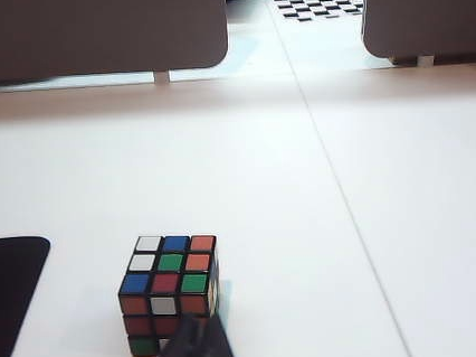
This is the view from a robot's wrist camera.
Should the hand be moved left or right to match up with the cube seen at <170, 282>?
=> Left, as far as I can tell.
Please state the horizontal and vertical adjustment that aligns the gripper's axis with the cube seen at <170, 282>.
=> It's 1.9 inches to the left and 6.6 inches down in the gripper's frame.
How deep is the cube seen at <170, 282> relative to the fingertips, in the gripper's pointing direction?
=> 6.6 inches along the approach axis.
